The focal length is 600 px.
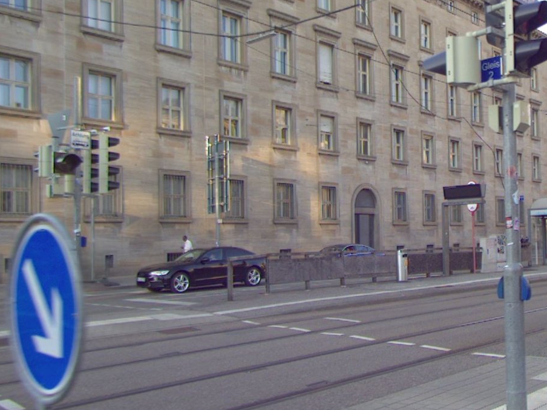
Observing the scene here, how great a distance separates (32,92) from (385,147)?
21.6 metres

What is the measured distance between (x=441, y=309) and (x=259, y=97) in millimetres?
23364

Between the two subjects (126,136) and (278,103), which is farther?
(278,103)

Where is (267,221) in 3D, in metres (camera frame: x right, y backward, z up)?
(-0.23, -33.79, -0.84)

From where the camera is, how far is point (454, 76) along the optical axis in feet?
15.4

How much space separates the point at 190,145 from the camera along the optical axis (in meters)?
31.1

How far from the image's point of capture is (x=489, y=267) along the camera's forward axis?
74.7ft

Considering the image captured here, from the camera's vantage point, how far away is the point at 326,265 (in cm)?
1787

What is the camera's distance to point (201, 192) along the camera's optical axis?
3132 centimetres

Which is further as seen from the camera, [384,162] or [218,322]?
[384,162]

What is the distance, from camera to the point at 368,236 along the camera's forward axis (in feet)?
131

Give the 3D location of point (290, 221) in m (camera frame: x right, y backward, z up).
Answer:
(1.05, -34.75, -0.91)

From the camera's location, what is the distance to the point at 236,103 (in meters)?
33.2

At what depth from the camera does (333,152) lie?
1455 inches

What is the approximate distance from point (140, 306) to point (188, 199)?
16.3m

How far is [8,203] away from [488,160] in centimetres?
3576

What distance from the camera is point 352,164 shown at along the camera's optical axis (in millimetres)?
37982

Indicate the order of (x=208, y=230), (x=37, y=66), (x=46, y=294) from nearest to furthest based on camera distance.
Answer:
(x=46, y=294) < (x=37, y=66) < (x=208, y=230)

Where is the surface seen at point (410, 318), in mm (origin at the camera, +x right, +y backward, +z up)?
(2551, -10891, -2047)

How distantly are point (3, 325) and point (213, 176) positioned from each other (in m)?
17.1

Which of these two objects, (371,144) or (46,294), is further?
(371,144)

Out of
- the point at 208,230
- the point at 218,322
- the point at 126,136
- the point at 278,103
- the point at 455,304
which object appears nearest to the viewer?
the point at 218,322

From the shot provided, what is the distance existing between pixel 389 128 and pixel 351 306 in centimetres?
2884
